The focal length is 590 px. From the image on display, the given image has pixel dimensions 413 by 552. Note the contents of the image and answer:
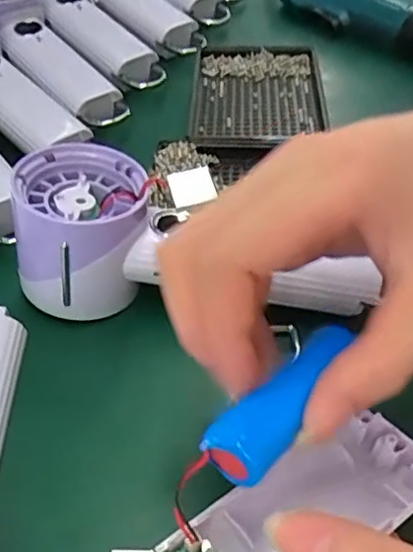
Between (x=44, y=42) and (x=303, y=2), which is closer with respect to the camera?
(x=44, y=42)

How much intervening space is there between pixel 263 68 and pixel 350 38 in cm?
11.7

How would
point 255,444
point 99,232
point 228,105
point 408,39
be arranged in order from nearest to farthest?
1. point 255,444
2. point 99,232
3. point 228,105
4. point 408,39

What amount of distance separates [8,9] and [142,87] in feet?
0.375

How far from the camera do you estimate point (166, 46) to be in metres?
0.532

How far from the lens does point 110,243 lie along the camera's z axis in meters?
0.265

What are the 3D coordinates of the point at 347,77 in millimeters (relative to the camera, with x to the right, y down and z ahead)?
(118, -164, 553)

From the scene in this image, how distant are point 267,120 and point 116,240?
0.210 meters

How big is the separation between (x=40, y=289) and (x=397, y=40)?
38.9cm

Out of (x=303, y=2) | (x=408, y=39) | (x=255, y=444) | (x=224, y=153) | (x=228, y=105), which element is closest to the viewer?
(x=255, y=444)

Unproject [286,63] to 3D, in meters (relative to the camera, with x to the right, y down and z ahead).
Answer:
(0.058, -0.157, 0.489)

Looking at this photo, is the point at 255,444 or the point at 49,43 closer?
the point at 255,444

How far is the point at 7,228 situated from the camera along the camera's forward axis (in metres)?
0.338

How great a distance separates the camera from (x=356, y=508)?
19.7 centimetres

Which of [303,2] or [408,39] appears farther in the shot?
[303,2]

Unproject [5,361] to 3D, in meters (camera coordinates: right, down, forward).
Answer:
(-0.092, 0.039, 0.261)

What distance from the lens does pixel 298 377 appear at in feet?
0.614

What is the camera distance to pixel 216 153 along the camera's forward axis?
1.267 feet

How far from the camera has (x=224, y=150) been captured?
388mm

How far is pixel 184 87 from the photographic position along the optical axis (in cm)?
49.6

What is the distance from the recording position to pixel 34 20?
1.599 feet

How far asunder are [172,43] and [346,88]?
0.153 m
